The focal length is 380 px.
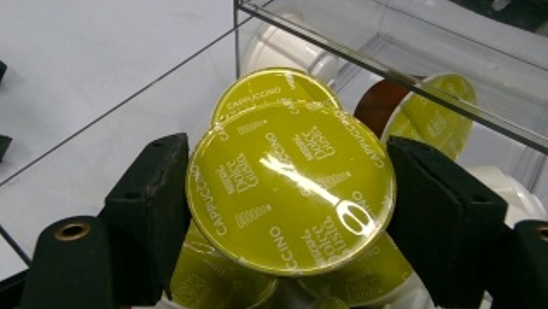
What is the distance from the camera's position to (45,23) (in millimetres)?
328

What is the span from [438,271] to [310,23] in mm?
129

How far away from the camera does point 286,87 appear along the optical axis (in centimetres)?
14.8

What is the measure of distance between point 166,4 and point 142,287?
34.3 centimetres

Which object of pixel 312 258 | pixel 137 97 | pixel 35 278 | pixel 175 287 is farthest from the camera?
pixel 137 97

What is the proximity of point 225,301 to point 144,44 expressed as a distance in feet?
0.89

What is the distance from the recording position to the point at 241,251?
3.27 inches

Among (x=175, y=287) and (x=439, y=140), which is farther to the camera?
(x=439, y=140)

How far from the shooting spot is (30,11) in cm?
33.9

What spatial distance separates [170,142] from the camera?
9.2cm

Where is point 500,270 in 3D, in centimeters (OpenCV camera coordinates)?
(4.1, 2.1, 7.1)

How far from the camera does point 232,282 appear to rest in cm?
11.3

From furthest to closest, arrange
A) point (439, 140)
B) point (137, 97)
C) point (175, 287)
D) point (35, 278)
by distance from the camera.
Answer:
point (439, 140)
point (137, 97)
point (175, 287)
point (35, 278)

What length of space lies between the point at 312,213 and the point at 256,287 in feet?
0.14

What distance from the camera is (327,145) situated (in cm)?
9.2

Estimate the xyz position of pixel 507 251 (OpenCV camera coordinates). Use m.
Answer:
(0.042, 0.017, 0.069)

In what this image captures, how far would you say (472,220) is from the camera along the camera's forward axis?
0.228 feet

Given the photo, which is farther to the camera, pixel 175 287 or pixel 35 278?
pixel 175 287

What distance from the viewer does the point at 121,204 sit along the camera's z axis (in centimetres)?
6.7

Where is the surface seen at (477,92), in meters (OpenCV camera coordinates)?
(0.088, -0.027, 0.166)

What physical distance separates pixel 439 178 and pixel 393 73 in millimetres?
63

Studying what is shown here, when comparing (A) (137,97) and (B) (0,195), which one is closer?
(B) (0,195)

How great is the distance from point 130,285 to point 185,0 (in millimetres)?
346
